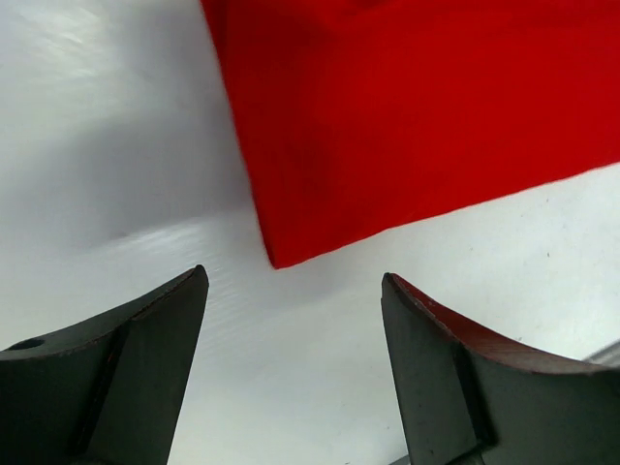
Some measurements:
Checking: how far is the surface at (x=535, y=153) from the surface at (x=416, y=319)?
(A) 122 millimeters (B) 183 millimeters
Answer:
(B)
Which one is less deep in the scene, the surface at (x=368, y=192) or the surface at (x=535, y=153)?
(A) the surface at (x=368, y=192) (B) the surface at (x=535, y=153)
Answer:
(A)
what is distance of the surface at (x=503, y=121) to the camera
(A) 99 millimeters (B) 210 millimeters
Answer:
(B)
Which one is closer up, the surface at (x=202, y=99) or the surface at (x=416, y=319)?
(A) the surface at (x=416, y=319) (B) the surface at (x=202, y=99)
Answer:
(A)
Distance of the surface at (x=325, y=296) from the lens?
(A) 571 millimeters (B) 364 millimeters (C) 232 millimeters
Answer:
(C)
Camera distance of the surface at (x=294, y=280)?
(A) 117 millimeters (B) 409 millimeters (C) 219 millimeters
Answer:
(C)
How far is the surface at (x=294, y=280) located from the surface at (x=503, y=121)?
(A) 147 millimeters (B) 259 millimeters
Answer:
(A)
